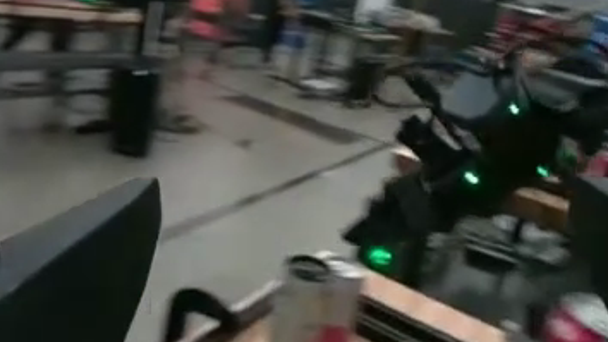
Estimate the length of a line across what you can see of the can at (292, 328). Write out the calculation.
True size ≈ 5.5 cm
Edge pixels: (268, 324), (317, 333)
Size in pixels = √((317 - 268)² + (333 - 324)²) = 50 px
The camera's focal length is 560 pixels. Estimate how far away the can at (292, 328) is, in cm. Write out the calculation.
Depth = focal length · true size / size in pixels = 560 · 5.5 / 50 = 61.6 cm
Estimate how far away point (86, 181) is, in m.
3.082
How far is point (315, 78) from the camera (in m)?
5.767
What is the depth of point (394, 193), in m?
0.497
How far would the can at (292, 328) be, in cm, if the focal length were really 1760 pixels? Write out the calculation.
Depth = focal length · true size / size in pixels = 1760 · 5.5 / 50 = 193.6 cm
